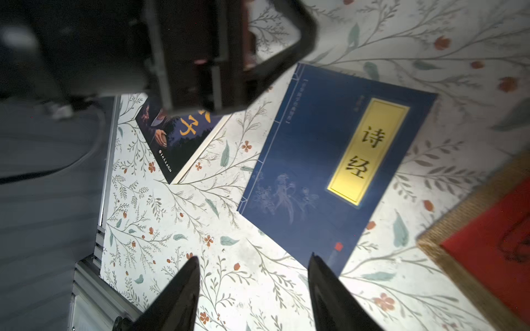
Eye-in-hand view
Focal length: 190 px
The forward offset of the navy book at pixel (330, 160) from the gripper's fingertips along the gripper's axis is 120 mm.
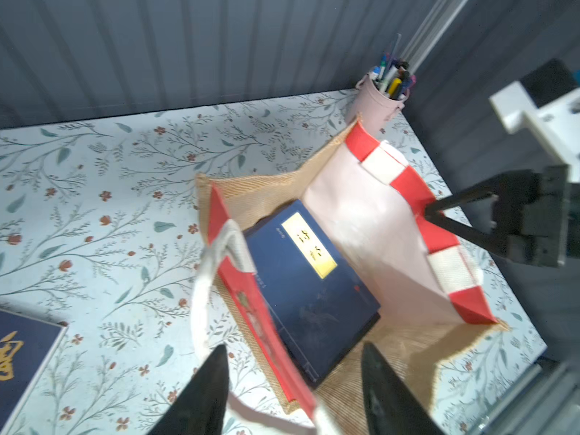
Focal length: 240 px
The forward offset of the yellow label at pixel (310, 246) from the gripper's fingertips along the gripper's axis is 225 mm.
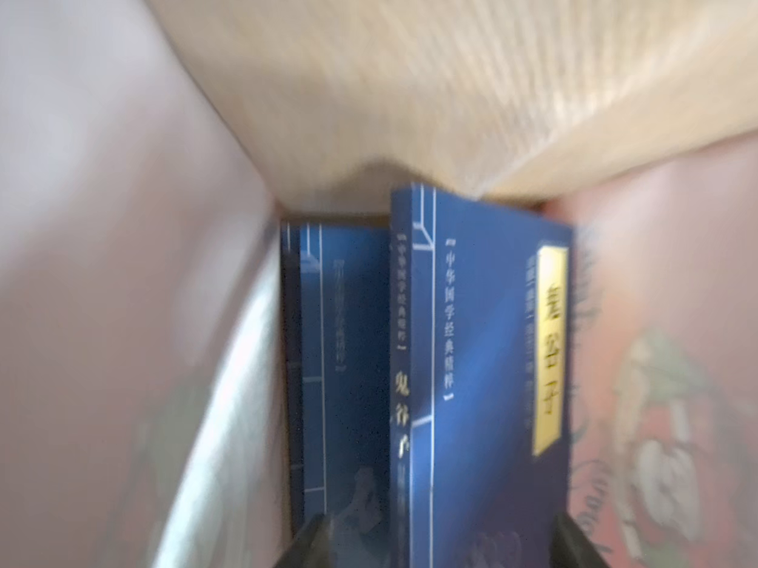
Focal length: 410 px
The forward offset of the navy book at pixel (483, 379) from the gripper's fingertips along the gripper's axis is 53 mm.
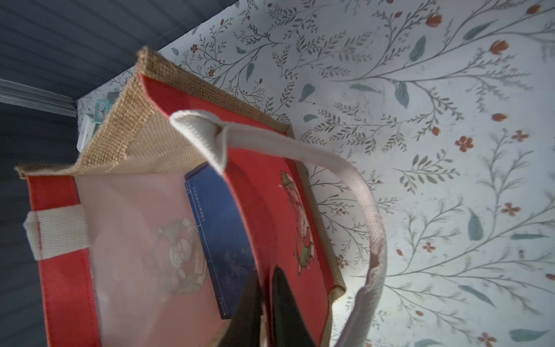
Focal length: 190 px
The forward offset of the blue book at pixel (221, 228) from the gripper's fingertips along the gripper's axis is 140 mm.
